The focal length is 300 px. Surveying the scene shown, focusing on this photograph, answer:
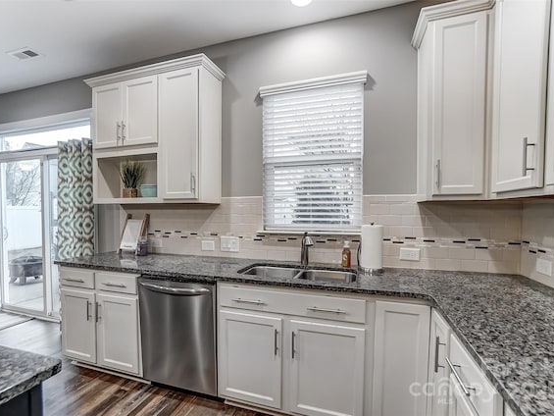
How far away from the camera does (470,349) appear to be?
3.41ft

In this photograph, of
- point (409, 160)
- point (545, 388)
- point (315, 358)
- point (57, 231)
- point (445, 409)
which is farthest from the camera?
point (57, 231)

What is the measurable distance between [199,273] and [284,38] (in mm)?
2088

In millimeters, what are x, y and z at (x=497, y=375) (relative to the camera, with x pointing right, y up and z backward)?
(621, -472, -855)

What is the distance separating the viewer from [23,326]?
3411 millimetres

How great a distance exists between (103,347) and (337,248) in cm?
206

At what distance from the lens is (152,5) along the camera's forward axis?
2.23 meters

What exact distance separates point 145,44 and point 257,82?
3.79 feet

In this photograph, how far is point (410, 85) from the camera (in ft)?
7.48

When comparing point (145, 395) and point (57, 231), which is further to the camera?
point (57, 231)

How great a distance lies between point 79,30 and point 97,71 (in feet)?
2.57

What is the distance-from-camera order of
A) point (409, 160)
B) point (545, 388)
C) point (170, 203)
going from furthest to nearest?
point (170, 203), point (409, 160), point (545, 388)

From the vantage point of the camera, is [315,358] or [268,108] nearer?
[315,358]

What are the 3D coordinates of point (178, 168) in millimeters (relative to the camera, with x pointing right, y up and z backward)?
(-848, 341, -2527)

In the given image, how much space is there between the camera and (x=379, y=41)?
92.5 inches

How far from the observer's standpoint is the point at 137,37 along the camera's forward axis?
266 cm

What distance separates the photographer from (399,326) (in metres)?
1.69

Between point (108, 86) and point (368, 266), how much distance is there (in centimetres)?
278

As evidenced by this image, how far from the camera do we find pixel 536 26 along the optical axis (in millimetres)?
1366

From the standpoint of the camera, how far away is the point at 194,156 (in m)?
2.48

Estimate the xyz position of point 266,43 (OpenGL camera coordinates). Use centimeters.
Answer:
(-10, 146, -264)

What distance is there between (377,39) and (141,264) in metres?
2.60

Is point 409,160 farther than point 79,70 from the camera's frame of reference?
No
